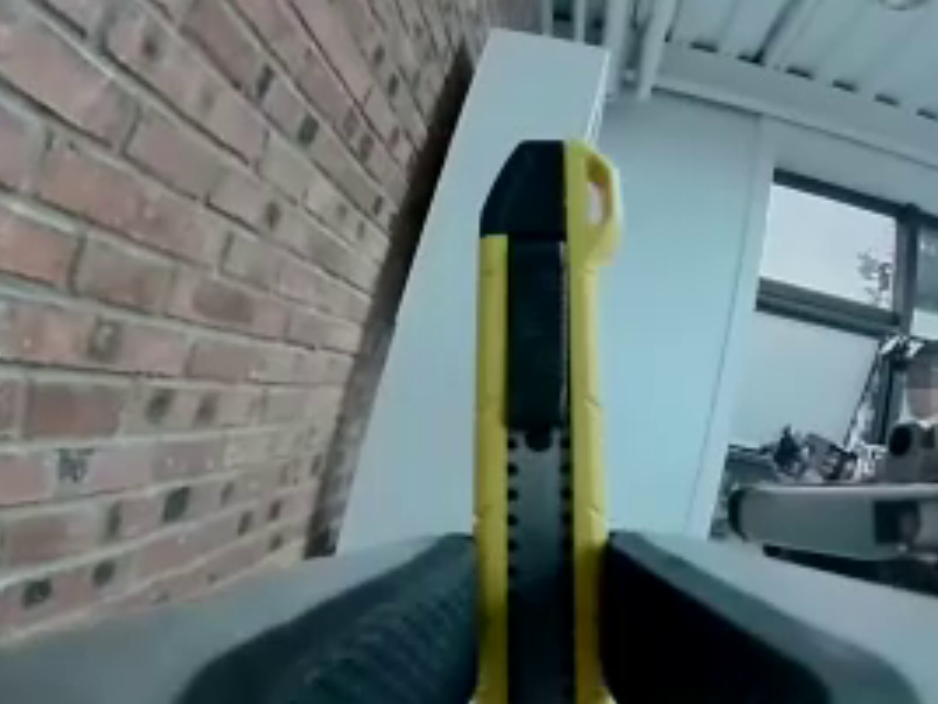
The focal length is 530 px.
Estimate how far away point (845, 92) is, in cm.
229.7
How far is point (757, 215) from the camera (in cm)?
228.9
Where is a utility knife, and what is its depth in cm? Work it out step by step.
Pixel: (547, 492)
Edge pixels: (473, 514), (603, 515)
Span in pixels = √((603 - 473)² + (515 - 514)²) = 130 px
Physical span ≈ 2.7 cm
Depth = focal length × physical span / span in pixels = 530 × 2.7 / 130 = 11.0 cm
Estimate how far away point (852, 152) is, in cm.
240.1
